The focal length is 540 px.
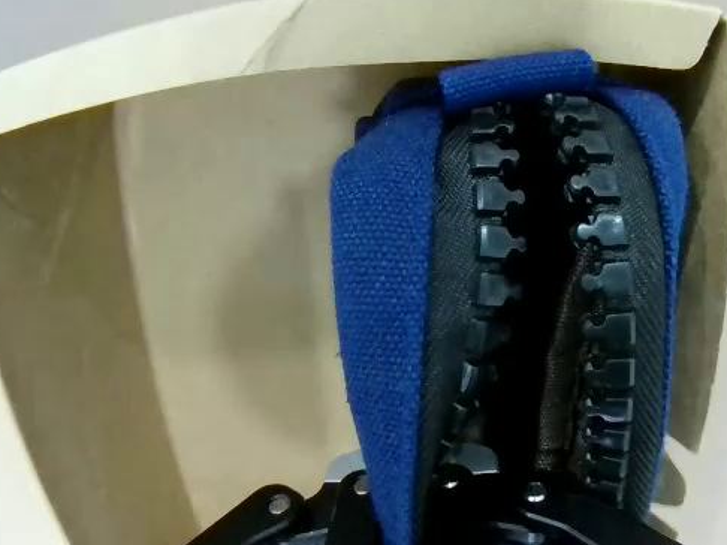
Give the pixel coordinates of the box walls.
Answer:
(159,99)

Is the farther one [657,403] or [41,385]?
[41,385]

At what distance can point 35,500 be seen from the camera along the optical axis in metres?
0.137

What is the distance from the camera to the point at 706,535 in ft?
0.726

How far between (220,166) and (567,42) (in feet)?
0.434

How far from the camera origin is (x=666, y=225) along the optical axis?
0.284 feet

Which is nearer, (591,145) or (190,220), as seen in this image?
(591,145)

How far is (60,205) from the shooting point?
0.516 feet

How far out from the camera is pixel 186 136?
18.6 cm

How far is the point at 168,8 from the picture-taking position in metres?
0.175

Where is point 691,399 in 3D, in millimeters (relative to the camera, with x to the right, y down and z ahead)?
(84, 33, 120)

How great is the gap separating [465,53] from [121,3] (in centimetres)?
15.2

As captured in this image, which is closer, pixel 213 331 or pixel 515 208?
pixel 515 208

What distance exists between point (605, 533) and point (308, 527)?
0.188 ft

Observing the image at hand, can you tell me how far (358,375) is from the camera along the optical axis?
92 mm

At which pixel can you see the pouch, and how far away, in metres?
(379,289), 0.088 metres

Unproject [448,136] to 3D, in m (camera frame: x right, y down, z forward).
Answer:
(0.015, -0.025, 0.095)

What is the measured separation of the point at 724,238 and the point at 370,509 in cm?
9.7

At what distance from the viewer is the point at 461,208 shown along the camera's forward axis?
0.092 m
